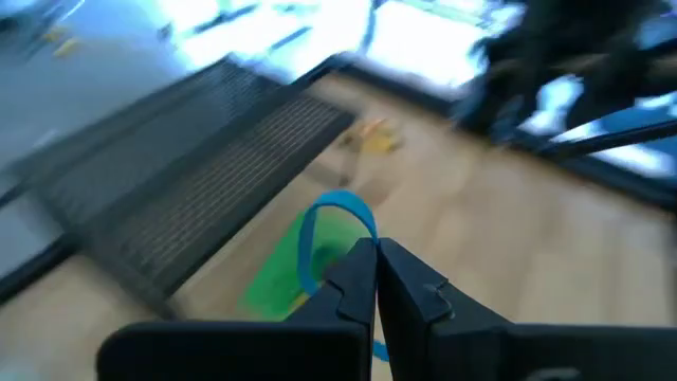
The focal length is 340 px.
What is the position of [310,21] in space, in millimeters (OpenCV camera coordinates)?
(-272, -1506, 2982)

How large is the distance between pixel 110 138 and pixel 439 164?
0.504m

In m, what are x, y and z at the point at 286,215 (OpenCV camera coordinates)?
(-0.084, 0.032, 0.518)

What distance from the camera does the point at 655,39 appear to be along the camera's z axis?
0.242m

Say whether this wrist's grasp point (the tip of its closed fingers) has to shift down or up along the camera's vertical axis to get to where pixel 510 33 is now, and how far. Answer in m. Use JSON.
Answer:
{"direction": "up", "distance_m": 0.168}

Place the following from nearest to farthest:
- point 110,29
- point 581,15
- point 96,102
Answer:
point 581,15, point 96,102, point 110,29

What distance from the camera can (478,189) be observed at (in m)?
0.595

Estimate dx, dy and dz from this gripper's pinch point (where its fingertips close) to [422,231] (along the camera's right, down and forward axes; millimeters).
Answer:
(113, 38, 413)

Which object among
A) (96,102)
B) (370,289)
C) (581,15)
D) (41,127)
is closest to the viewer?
(370,289)

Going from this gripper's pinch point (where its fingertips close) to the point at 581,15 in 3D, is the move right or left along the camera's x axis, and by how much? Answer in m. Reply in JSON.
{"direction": "right", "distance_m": 0.186}

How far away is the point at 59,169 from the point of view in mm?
335

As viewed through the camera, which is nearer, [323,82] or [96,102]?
[323,82]

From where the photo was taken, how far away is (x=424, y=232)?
0.522m

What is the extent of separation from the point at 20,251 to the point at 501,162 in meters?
0.752

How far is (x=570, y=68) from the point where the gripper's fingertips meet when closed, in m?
0.287

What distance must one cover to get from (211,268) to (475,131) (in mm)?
562

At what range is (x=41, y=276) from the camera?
16.40 inches

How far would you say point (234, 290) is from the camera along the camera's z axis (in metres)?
0.432

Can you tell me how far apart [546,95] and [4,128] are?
2.468 m

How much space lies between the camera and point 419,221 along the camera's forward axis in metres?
0.535

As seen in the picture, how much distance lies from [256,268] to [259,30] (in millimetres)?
2795

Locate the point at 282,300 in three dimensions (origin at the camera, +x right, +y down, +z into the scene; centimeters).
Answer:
(-7.2, 13.1, 42.3)

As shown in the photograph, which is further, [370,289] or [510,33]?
[510,33]

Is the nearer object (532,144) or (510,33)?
(510,33)

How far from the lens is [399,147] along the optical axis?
65.1cm

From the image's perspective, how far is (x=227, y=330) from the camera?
3.5 cm

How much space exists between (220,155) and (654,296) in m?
0.620
